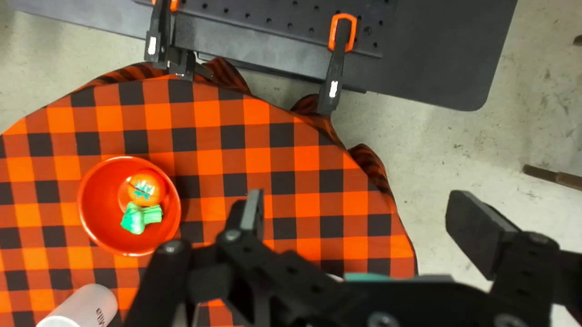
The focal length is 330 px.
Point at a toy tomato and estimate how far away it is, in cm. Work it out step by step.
Position in the image: (146, 189)
Endpoints: (127, 188), (166, 188)
Span in the image = 166 − 127 = 39 px
Actual span ≈ 6.2 cm
Distance = focal length × actual span ÷ span in the image = 330 × 6.2 ÷ 39 = 52.5 cm
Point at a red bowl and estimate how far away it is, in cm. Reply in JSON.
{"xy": [102, 199], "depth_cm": 54.9}
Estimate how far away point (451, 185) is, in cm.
123.1
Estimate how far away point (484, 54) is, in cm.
38.5
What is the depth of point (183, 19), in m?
0.40
